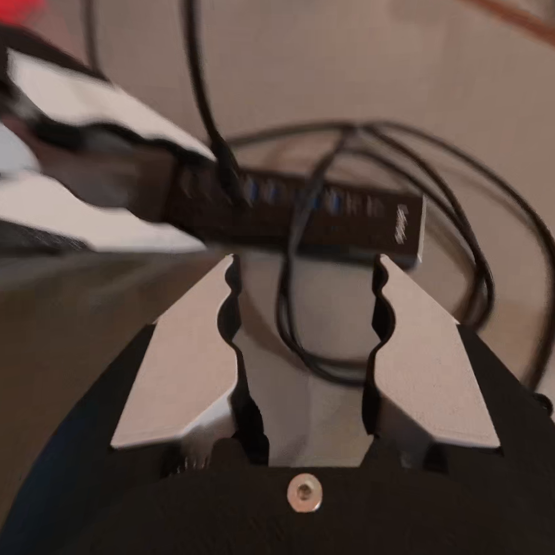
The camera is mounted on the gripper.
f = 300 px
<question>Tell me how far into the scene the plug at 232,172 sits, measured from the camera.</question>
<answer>17.7 centimeters</answer>
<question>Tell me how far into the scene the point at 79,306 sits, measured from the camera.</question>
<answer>21.2 centimeters</answer>
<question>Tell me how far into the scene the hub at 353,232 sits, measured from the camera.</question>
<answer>18.7 centimeters</answer>
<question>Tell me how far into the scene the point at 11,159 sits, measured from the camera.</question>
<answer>17.2 centimeters</answer>
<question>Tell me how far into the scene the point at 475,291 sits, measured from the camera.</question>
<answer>19.3 centimeters</answer>
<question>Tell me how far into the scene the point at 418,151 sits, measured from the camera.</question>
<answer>22.4 centimeters</answer>
